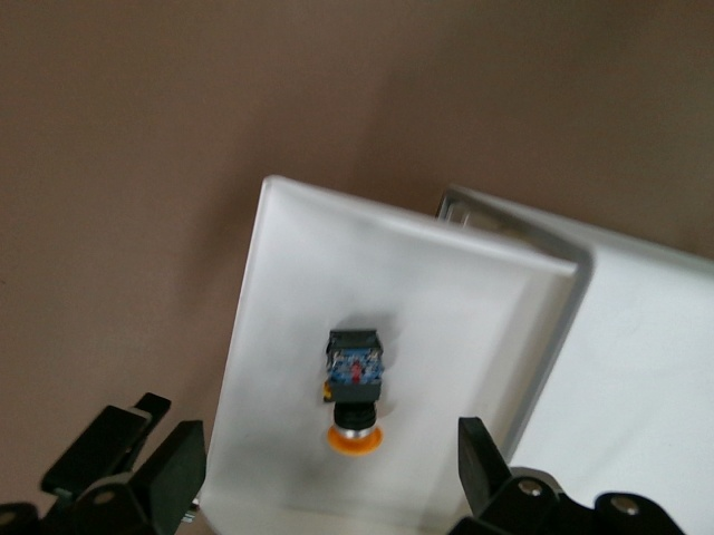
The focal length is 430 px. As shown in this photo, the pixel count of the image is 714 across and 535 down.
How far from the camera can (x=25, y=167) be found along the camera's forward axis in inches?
17.54

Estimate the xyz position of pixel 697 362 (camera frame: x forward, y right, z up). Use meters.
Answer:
(0.251, 0.199, -0.055)

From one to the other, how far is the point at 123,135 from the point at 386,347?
13.97 inches

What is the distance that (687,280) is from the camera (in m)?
0.234

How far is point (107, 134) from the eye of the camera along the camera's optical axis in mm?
441

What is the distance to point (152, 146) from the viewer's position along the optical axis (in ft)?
1.472

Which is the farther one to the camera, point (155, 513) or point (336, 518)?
point (336, 518)

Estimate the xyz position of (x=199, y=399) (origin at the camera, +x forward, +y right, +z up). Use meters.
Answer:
(0.553, -0.207, -0.168)

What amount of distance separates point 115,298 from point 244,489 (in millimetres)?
287

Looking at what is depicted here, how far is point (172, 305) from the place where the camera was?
50.9 centimetres

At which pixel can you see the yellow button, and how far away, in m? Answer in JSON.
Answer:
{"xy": [354, 390], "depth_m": 0.287}

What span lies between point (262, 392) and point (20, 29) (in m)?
0.414

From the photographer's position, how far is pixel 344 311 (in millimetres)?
293

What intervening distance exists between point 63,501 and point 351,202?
21.0 centimetres

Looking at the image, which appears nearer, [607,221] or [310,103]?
[310,103]

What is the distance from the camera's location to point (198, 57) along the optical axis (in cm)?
42.5

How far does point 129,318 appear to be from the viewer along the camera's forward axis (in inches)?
20.08

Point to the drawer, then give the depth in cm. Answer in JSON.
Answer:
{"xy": [446, 290], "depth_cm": 29.3}

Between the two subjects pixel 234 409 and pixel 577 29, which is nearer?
pixel 234 409
